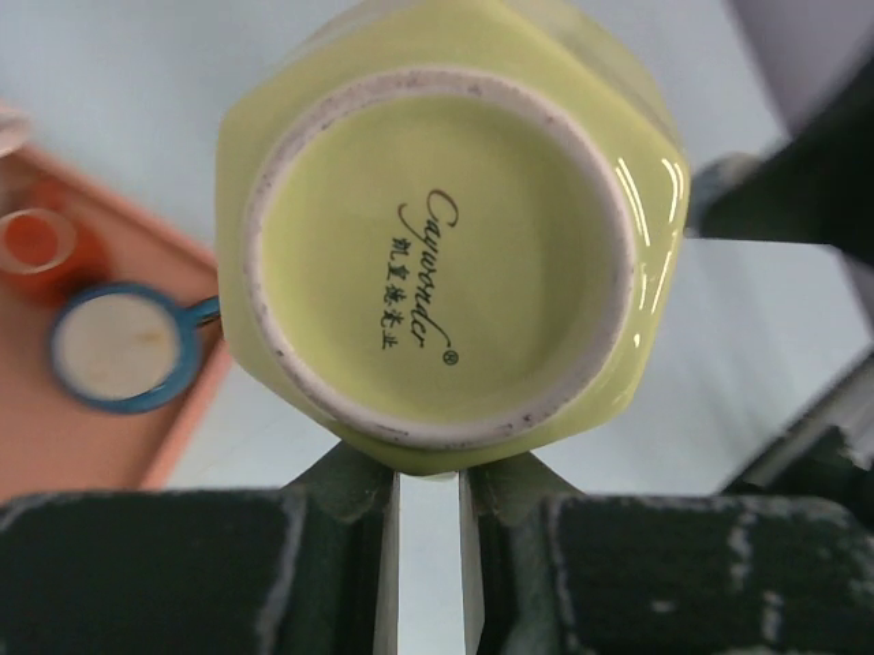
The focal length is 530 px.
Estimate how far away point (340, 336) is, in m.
0.079
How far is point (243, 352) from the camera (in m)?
0.082
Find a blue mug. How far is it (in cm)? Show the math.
Location: (126, 348)
Edges: (119, 414), (141, 285)
Size in pixels = √((141 − 119)² + (414 − 285)²) = 131 px
Real size ≈ 8.0 cm
Distance from the camera = focal length × real size / size in pixels = 530 × 8.0 / 131 = 32.4 cm
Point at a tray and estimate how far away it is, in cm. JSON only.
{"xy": [59, 444], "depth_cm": 35.1}
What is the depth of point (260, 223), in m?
0.072
